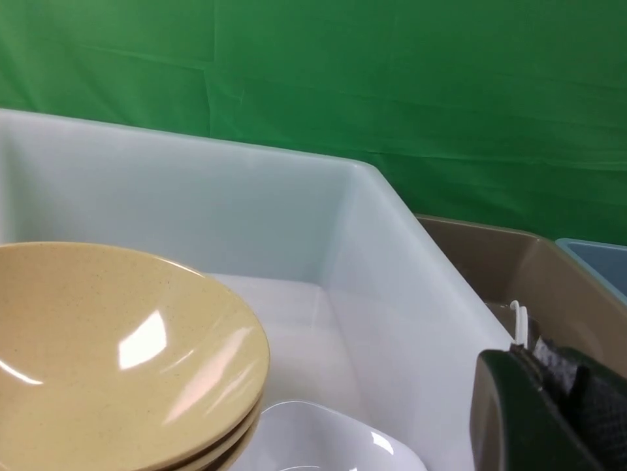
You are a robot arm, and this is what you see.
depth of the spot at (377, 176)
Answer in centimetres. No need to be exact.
Close to 63 cm.
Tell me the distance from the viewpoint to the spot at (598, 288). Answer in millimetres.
Roughly 613 mm.
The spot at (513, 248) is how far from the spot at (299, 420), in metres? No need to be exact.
Approximately 0.42 m.
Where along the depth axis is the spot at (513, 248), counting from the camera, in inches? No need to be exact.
Roughly 29 in from the viewpoint.
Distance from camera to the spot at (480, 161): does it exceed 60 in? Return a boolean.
False
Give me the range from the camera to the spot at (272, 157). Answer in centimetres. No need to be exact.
I'd say 62 cm.
